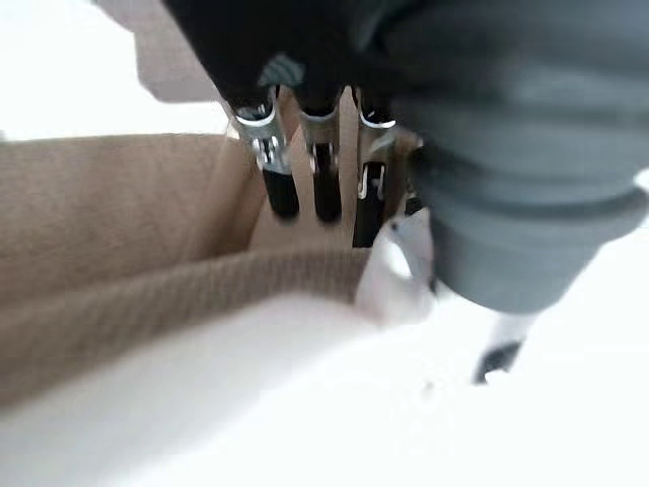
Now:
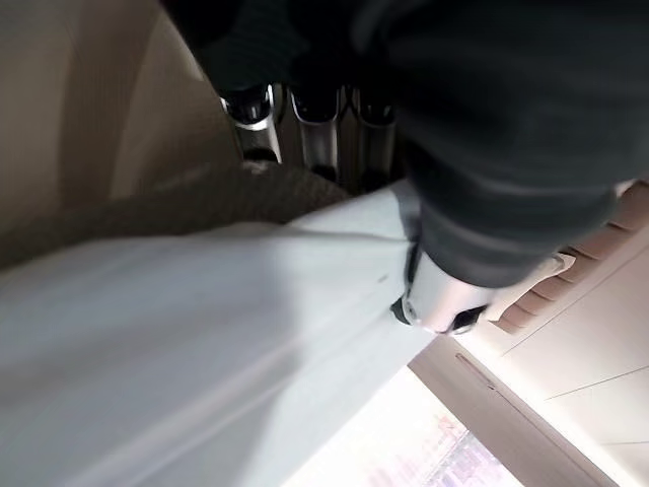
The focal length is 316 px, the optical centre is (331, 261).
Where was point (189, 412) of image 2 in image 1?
out of view
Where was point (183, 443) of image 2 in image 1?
out of view
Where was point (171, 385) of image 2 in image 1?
out of view
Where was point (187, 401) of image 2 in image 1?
out of view
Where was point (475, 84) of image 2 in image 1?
on the gripper
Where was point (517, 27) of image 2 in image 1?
on the gripper
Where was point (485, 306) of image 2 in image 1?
on the gripper
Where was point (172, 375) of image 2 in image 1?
out of view
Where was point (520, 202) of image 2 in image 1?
on the gripper
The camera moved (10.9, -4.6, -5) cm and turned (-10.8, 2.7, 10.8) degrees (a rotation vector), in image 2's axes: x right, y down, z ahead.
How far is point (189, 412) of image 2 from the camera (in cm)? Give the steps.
Match in image 1: out of view, so can't triangulate
Estimated depth ≈ 9.8 cm
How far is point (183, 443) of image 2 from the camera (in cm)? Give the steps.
Match in image 1: out of view, so can't triangulate
Estimated depth ≈ 10.5 cm
